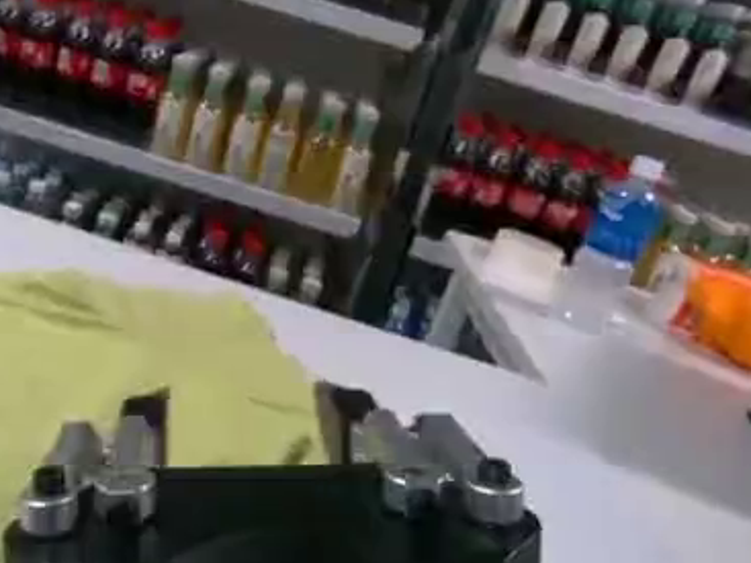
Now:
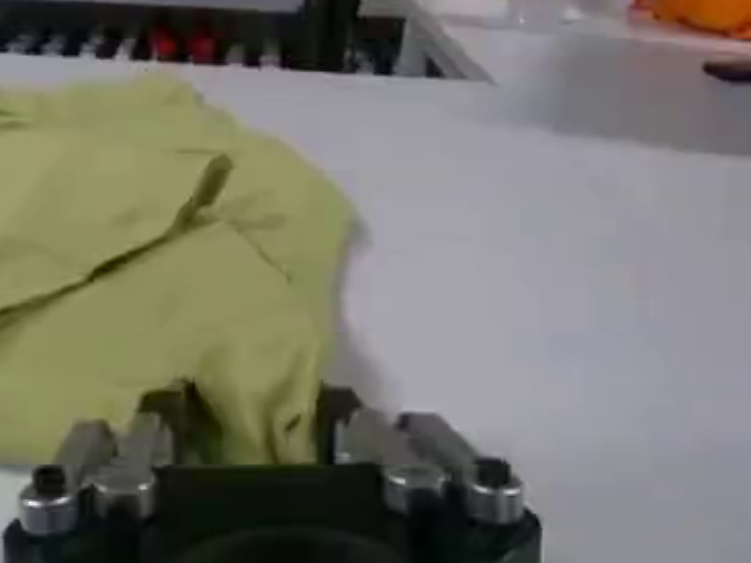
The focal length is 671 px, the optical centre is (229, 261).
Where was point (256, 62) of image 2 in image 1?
[300, 273]
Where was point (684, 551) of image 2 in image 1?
out of view
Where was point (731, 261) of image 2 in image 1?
out of view
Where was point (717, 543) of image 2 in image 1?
out of view
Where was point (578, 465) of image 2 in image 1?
out of view
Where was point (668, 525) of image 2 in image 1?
out of view
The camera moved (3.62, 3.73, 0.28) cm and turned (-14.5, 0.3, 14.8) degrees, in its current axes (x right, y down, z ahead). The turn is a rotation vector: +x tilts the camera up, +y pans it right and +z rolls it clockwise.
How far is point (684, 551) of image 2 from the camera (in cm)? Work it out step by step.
In image 1: out of view, so can't triangulate
Estimated depth ≈ 18.3 cm
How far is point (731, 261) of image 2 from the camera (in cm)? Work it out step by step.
In image 1: out of view, so can't triangulate
Estimated depth ≈ 30.6 cm
